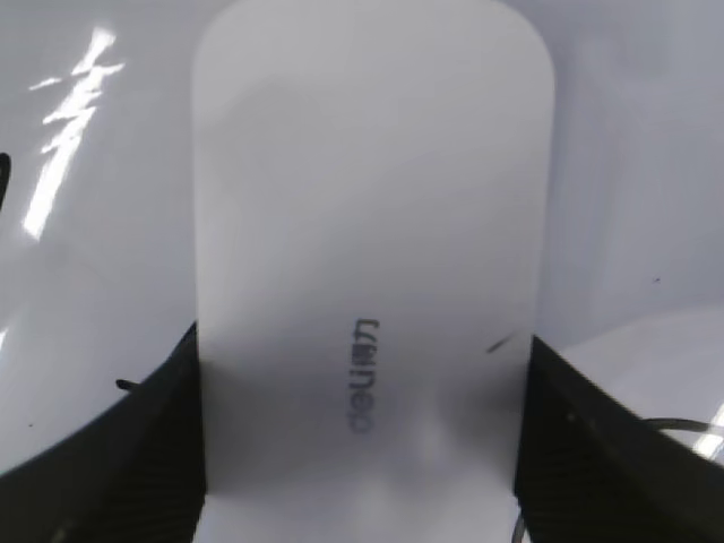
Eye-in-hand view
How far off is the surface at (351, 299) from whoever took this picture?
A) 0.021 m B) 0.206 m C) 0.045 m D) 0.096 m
D
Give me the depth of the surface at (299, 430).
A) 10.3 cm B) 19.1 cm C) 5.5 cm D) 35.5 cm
A
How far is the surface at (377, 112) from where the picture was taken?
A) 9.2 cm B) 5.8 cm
A
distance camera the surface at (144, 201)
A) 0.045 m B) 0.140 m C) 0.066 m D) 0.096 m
B
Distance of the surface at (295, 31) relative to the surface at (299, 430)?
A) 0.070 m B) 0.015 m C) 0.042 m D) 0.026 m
A
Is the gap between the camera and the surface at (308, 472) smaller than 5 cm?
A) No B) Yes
A
